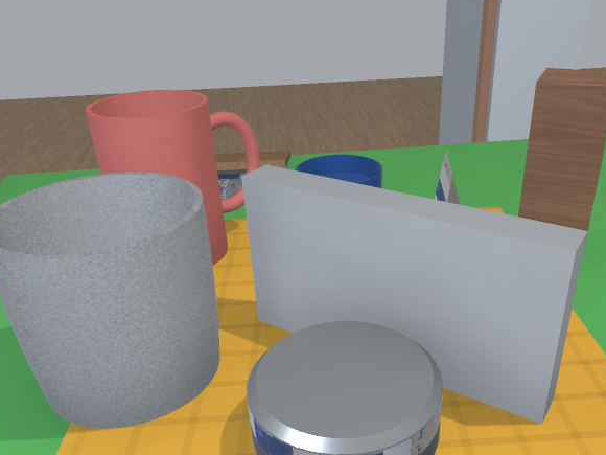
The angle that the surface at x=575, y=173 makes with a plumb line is 0°.
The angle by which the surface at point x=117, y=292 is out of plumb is 1°.
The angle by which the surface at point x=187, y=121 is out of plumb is 0°.
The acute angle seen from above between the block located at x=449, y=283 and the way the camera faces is 53°.
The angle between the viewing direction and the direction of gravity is 65°.
